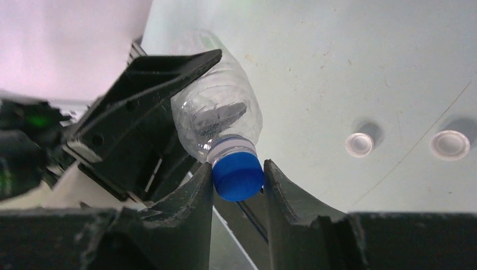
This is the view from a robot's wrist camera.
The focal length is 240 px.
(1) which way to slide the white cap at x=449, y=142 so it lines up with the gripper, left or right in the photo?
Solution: left
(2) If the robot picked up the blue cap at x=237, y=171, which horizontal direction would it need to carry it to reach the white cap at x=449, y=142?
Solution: right
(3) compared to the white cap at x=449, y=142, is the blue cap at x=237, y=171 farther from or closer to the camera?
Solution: closer
